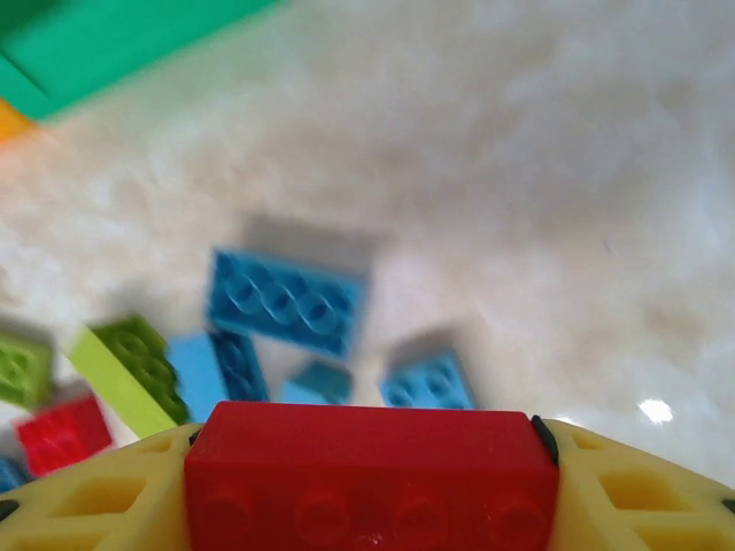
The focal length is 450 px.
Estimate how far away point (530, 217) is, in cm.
17.6
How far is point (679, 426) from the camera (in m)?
0.172
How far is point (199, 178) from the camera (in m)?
0.207
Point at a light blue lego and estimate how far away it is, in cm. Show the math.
Pixel: (430, 383)
Edges: (385, 401), (462, 379)
Span in pixels = √((462 - 385)² + (401 - 379)²) = 80 px
Physical span ≈ 3.1 cm
Depth = focal length × physical span / span in pixels = 450 × 3.1 / 80 = 17.4 cm
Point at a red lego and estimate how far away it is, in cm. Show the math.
Pixel: (284, 476)
Edges: (185, 476), (558, 476)
Span in pixels = 558 - 185 = 373 px
Physical span ≈ 5.7 cm
Depth = focal length × physical span / span in pixels = 450 × 5.7 / 373 = 6.9 cm
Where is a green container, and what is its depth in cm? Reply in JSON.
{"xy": [64, 48], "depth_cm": 16.4}
